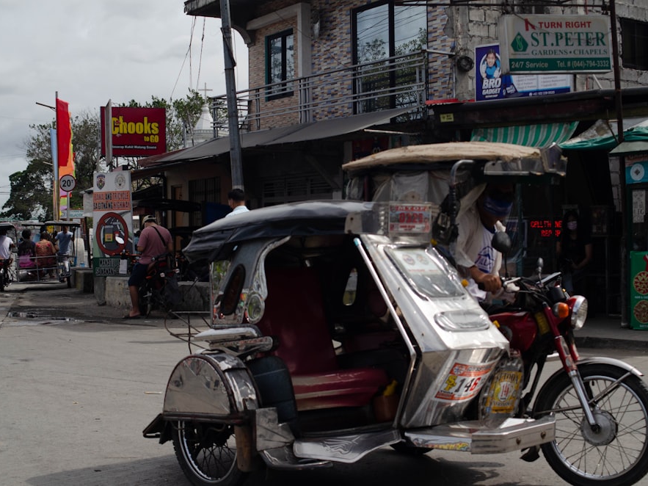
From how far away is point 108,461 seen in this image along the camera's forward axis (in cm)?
573

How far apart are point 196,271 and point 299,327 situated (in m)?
11.3

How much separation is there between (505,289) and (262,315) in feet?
4.81

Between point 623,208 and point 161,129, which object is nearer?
point 623,208

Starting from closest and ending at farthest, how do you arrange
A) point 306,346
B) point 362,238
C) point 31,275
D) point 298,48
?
point 362,238, point 306,346, point 298,48, point 31,275

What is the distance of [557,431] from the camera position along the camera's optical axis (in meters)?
4.69

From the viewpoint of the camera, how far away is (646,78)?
18.1m

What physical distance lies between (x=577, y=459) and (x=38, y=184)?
244 feet

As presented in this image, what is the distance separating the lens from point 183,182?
2578 cm

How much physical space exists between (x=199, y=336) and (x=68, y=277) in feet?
67.9

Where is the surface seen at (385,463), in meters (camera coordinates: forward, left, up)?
(5.53, -0.42, -1.51)

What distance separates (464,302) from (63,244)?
76.8 feet

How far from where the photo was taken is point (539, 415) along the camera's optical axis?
15.5 feet

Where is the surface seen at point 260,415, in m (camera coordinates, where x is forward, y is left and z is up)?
(4.43, 0.34, -0.94)

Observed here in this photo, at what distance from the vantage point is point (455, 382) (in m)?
4.27

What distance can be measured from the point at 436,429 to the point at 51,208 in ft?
238

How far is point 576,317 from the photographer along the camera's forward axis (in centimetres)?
467

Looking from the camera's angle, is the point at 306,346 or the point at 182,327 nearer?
the point at 306,346

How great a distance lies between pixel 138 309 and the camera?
1530 cm

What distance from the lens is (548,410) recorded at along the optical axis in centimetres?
471

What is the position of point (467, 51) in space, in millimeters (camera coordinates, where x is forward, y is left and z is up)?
(16247, -2879, 3861)

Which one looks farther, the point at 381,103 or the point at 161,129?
the point at 161,129

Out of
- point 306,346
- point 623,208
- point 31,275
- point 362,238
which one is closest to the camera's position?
point 362,238
